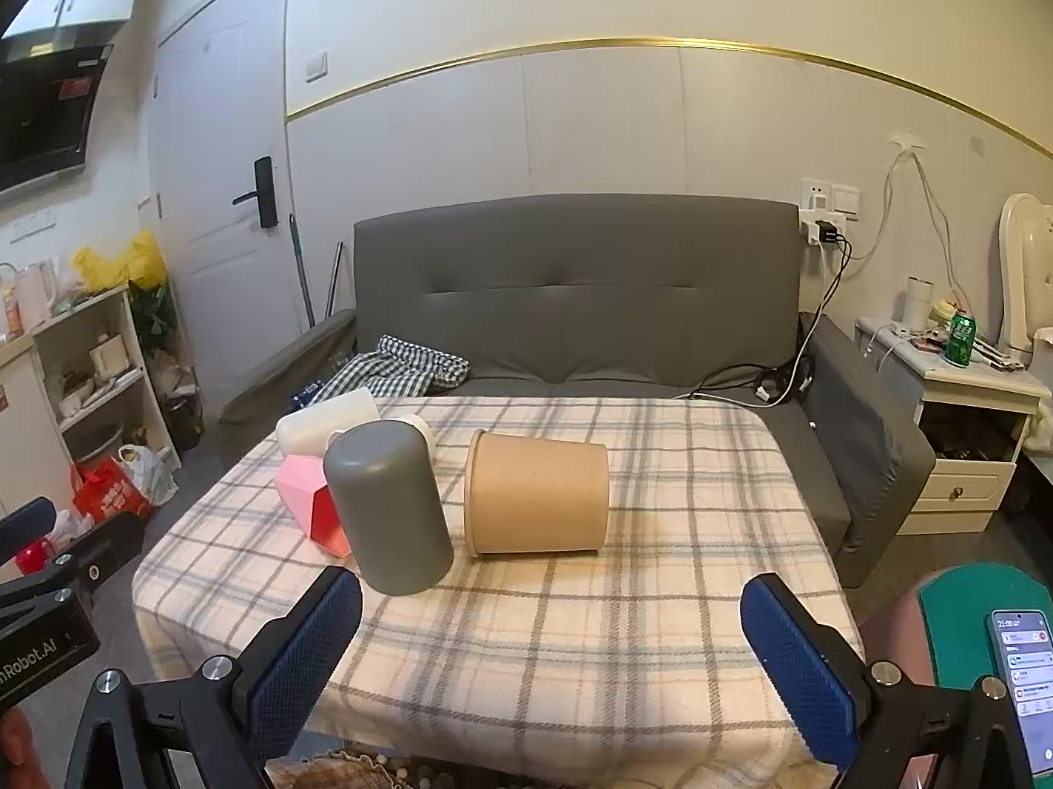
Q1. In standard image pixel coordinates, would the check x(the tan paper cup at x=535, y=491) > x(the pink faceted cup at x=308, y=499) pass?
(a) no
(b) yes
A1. (b)

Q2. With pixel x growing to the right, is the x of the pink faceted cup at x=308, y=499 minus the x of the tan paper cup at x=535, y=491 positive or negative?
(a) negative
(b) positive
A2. (a)

